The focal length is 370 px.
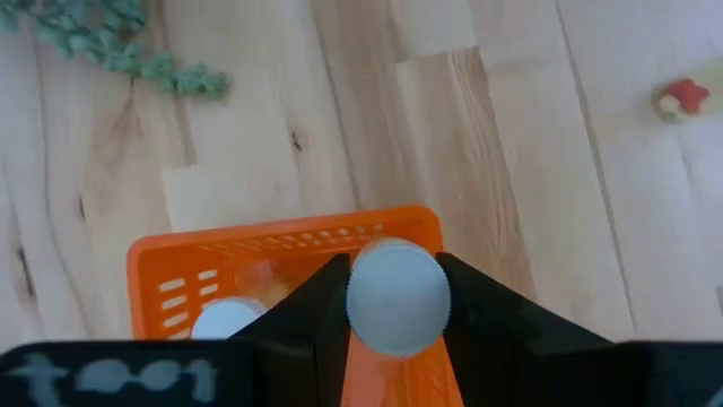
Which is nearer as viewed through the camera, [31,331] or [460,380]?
[460,380]

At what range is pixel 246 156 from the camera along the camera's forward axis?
188 millimetres

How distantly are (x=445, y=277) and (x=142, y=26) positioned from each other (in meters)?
0.203

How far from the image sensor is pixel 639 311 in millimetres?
181

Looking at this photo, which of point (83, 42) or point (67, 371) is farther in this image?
point (83, 42)

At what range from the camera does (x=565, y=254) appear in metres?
0.183

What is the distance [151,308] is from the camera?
13.6 cm

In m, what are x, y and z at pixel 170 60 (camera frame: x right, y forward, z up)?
(-0.101, 0.188, 0.076)

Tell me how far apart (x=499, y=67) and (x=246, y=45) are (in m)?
0.132

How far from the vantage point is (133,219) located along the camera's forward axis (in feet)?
0.618

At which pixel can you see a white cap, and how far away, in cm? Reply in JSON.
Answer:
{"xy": [398, 296], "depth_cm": 8.6}

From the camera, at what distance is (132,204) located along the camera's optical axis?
7.43 inches

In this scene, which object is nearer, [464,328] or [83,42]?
[464,328]

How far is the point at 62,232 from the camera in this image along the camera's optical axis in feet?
0.620

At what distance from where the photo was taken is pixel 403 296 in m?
0.086

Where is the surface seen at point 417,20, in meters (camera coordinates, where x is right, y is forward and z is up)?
(0.028, 0.189, 0.097)

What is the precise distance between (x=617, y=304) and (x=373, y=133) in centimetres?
15.0

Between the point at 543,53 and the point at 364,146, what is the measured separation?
0.104 meters
